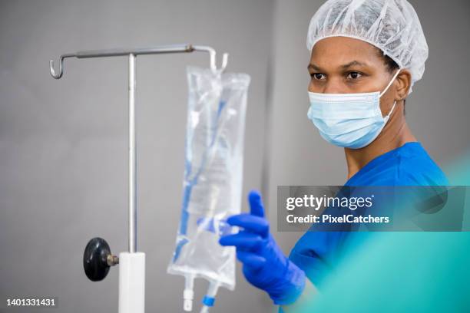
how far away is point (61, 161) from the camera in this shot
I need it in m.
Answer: 1.829 metres
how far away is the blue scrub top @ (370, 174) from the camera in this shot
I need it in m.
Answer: 1.453 metres
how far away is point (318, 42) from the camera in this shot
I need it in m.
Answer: 1.538 metres
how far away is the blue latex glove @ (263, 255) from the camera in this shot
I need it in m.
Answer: 1.156 metres
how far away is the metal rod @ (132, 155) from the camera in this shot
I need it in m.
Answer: 1.269 metres
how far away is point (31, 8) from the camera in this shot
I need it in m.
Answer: 1.803 metres
